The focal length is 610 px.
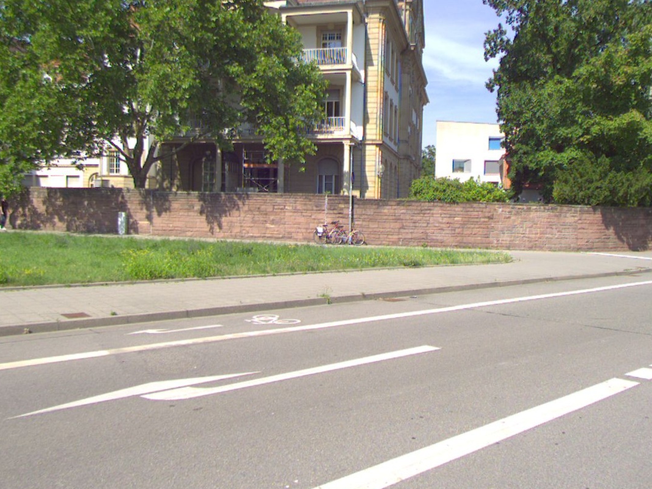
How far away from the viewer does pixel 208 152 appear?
136 ft

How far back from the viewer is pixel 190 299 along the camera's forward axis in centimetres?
1042

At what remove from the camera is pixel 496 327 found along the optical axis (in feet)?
29.6

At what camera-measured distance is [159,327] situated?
8.58 metres

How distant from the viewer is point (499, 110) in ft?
130

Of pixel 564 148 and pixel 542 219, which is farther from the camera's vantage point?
pixel 564 148

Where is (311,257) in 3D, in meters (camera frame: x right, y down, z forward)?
(-0.43, 0.37, 18.00)

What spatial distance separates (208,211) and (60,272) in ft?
59.7

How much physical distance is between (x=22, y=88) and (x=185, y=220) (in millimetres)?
9395

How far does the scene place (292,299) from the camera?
11.0 m

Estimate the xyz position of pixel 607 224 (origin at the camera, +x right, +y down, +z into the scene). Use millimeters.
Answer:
(14615, -1034, 32154)

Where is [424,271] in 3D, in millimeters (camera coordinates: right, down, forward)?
(2632, 707, 16483)

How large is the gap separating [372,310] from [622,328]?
3869 mm

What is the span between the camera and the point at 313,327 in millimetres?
8868

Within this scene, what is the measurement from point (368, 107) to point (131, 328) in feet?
113

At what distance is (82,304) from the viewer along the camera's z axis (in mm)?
9477

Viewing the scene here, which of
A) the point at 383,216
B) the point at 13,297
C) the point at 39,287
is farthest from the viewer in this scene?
the point at 383,216

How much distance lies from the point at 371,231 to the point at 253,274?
51.6 feet

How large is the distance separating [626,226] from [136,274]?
1132 inches

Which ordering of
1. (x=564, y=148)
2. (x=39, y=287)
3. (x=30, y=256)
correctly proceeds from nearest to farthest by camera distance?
(x=39, y=287) → (x=30, y=256) → (x=564, y=148)

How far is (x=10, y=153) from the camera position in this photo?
1148 inches

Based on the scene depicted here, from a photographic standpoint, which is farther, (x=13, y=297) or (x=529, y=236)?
(x=529, y=236)

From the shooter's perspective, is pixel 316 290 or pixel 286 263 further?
pixel 286 263
